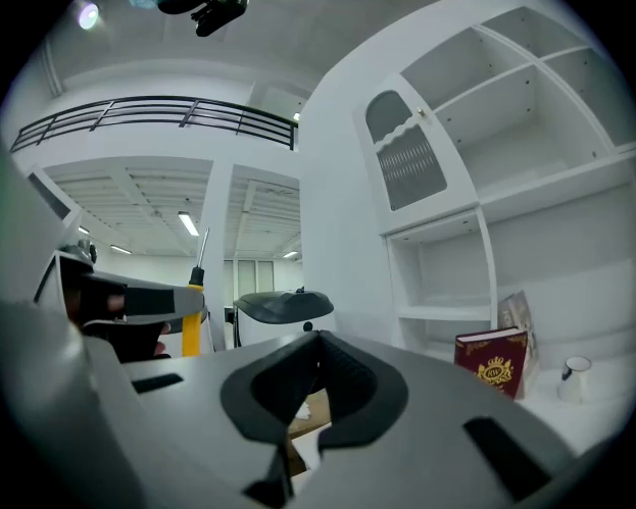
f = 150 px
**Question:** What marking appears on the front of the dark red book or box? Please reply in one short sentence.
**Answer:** It bears an ornate gold emblem.

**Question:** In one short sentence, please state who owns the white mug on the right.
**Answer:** The photo does not reveal who owns the mug.

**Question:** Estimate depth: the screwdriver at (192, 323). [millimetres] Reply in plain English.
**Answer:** Somewhere near 121 mm.

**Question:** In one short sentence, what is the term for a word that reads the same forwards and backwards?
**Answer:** Such a word is called a palindrome.

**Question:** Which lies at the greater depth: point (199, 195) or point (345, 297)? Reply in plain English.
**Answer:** Looks like point (199, 195).

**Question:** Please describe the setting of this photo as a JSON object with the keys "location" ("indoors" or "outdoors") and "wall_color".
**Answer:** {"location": "indoors", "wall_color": "white"}

